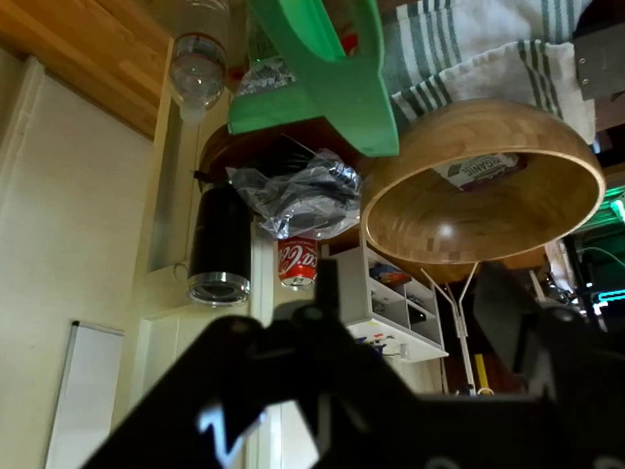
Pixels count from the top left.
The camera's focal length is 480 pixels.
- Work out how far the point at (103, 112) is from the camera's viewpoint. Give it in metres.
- 2.061 m or so.
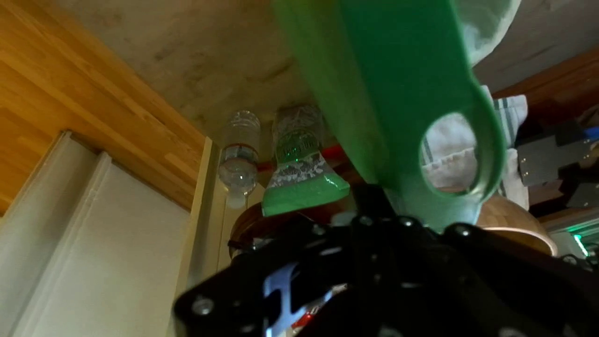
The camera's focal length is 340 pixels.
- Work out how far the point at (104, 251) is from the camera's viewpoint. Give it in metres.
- 1.656 m or so.
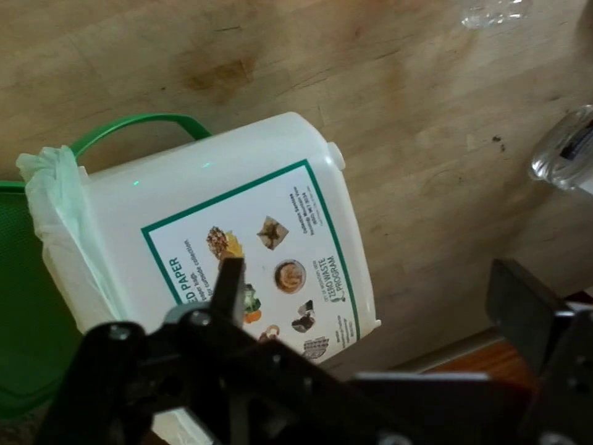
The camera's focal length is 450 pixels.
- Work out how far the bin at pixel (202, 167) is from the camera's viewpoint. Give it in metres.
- 0.308 m or so.
